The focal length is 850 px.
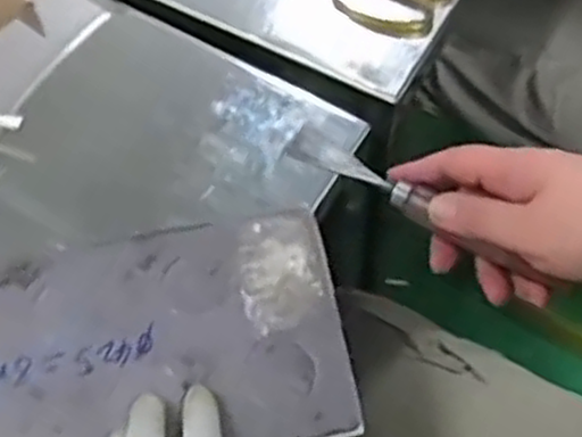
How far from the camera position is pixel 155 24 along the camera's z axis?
63.9cm

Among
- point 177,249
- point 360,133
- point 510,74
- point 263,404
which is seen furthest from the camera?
point 510,74

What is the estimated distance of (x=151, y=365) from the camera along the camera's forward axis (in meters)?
0.502

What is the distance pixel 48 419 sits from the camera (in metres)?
0.488

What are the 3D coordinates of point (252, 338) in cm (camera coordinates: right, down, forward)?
(-2.2, 7.1, 50.5)

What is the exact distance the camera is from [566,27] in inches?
30.85

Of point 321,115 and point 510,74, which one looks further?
point 510,74

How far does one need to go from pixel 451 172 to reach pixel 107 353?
22.5cm

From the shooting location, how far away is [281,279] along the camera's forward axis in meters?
0.522

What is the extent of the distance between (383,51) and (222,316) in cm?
23.2

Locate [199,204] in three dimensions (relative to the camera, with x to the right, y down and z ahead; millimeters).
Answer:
(-59, -9, 563)

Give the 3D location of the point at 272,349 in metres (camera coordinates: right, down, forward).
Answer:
(-0.010, 0.078, 0.501)

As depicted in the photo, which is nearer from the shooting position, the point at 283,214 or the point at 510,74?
the point at 283,214

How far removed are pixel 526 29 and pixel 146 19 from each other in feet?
1.207

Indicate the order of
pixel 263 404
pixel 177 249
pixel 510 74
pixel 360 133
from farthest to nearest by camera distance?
pixel 510 74 → pixel 360 133 → pixel 177 249 → pixel 263 404

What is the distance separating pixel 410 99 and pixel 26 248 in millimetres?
493

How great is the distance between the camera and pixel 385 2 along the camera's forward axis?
63.4cm

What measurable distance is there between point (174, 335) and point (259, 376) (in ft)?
0.190

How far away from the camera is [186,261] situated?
535mm

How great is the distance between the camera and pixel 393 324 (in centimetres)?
69.8

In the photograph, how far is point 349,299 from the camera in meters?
0.732

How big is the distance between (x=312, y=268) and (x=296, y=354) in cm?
5.8
